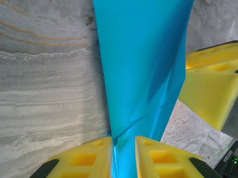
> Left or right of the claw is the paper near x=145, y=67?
Right.
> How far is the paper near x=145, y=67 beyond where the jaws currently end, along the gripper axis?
3 cm.
